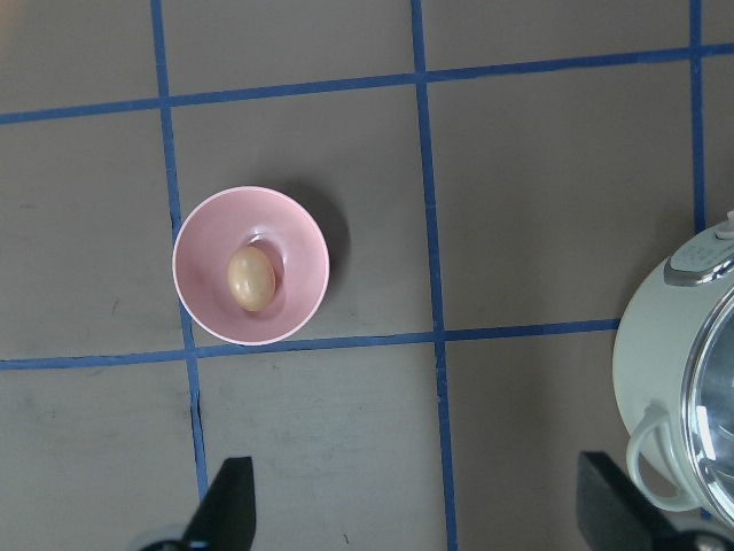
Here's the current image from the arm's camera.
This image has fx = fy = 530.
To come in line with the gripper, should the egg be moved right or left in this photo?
Right.

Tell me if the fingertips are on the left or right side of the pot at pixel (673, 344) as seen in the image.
Left.

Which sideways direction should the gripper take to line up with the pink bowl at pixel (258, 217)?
Left.

